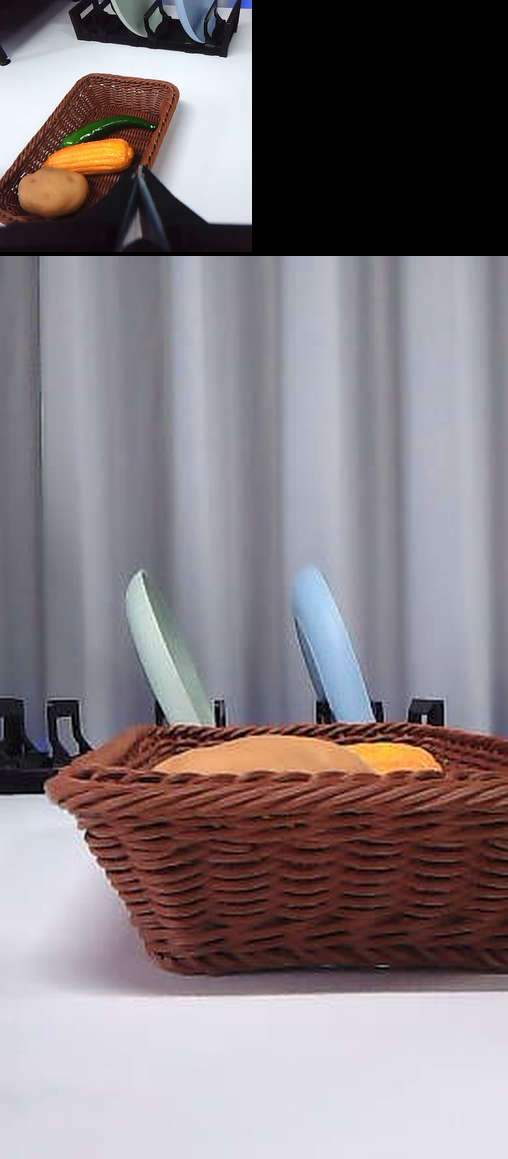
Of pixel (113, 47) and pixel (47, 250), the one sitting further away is pixel (113, 47).
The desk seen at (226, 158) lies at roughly 40.1 centimeters from the camera.
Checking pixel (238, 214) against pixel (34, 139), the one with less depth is pixel (238, 214).
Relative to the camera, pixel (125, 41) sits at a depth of 66.0 centimeters.
